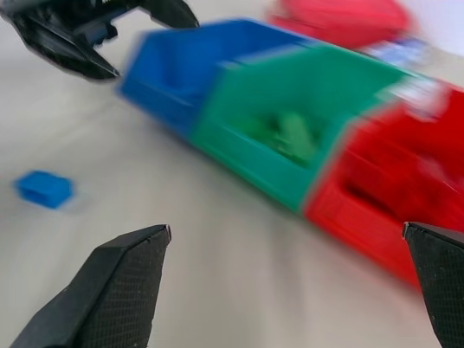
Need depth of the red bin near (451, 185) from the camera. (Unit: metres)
~0.221m.

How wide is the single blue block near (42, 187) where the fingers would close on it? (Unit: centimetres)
~2.6cm.

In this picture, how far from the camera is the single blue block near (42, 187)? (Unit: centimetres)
~24.8cm.

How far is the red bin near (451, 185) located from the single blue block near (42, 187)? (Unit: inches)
~11.3in.

